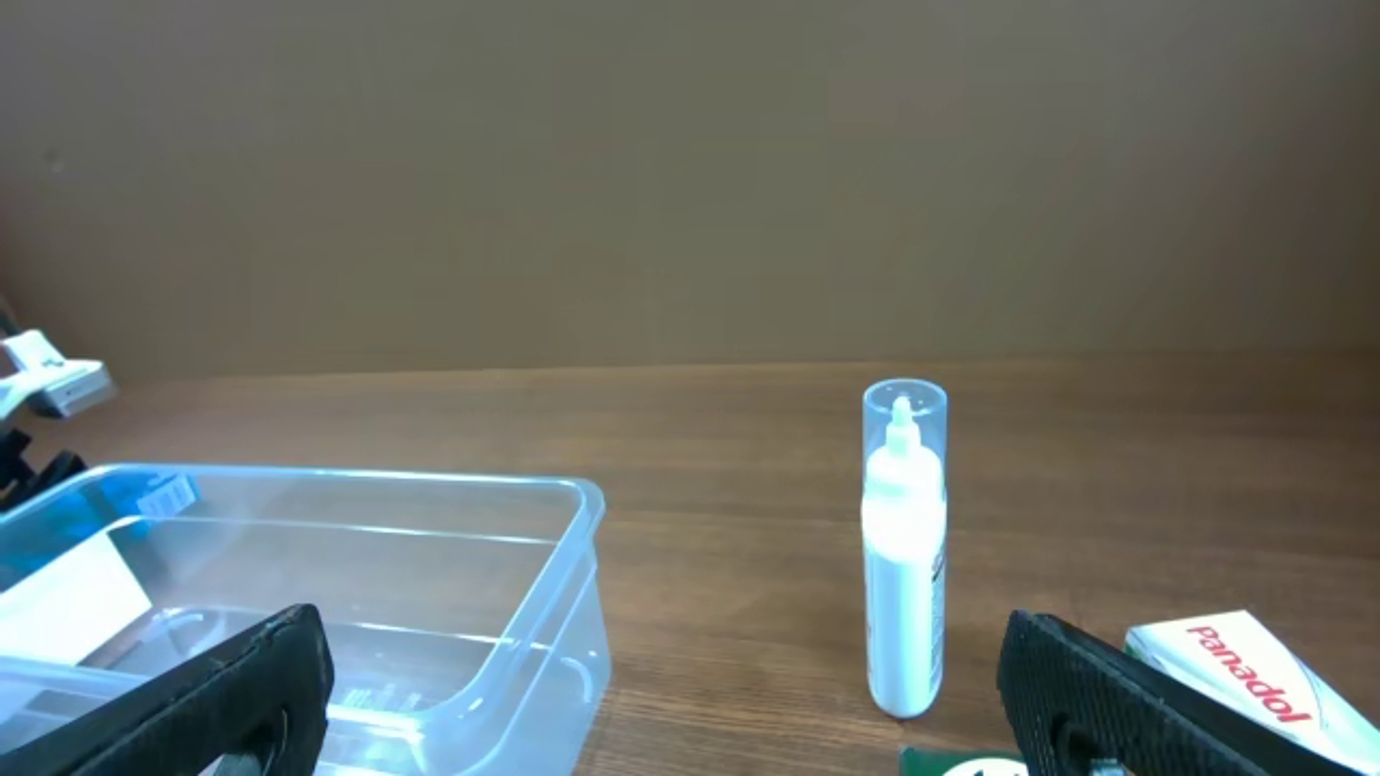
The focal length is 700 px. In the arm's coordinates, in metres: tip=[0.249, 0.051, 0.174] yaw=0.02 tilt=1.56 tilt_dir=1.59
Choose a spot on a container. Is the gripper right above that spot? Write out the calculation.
Container: at (156, 552)
Going straight down, the gripper lands: below the picture
Error right in the picture ≈ -0.327 m
Error up in the picture ≈ 0.247 m
Picture right, in the arm's axes = (cos(yaw), sin(yaw)) = (cos(0.02), sin(0.02)) = (1.000, 0.020)
Picture up, in the arm's axes = (-sin(yaw), cos(yaw)) = (-0.020, 1.000)
Move = error right · picture right + error up · picture up = -0.327 · (1.000, 0.020) + 0.247 · (-0.020, 1.000) = (-0.332, 0.240) m
New position = tip + move = (0.249, 0.051) + (-0.332, 0.240) = (-0.083, 0.291) m
Length of the move = √((-0.332)² + 0.240²) = 0.410 m
Lined up (within 0.02 m)? 0.410 ≥ 0.02, so no
